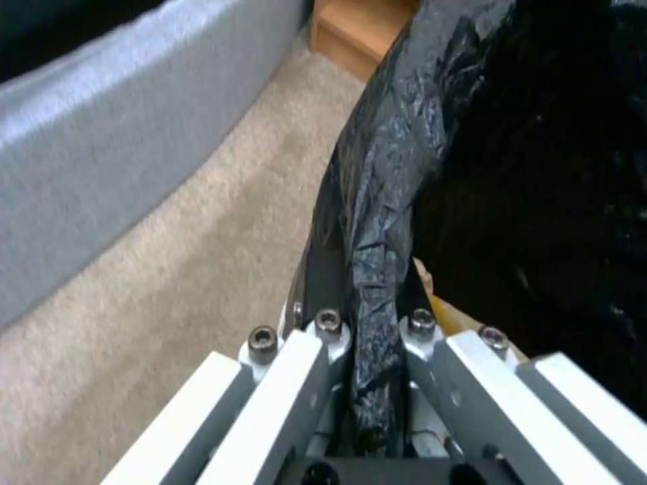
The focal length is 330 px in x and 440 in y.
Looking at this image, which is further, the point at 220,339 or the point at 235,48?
the point at 235,48

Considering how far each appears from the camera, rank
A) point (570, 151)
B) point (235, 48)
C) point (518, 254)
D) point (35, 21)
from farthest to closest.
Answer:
point (235, 48)
point (35, 21)
point (518, 254)
point (570, 151)

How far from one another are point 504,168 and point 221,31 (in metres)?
0.407

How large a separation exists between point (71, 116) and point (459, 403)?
40.0 cm

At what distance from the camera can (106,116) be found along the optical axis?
1.175 feet

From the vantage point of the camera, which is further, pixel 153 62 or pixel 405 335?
pixel 153 62

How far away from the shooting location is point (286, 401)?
0.069m

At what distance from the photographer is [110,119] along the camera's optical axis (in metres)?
0.363

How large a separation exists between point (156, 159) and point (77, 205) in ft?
0.339

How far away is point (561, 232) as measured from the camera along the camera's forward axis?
0.204 meters

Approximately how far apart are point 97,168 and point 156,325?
15.9 centimetres

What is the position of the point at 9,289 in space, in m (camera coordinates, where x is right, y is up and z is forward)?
(-0.352, -0.041, 0.363)

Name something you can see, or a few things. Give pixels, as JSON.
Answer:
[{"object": "black bag", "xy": [377, 222]}]

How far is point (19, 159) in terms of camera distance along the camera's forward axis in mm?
307

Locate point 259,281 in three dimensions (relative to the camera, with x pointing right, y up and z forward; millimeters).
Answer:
(-93, -44, 477)

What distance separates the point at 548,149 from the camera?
0.181 metres

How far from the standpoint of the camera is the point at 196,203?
1.677 feet

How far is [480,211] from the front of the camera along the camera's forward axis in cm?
21.6
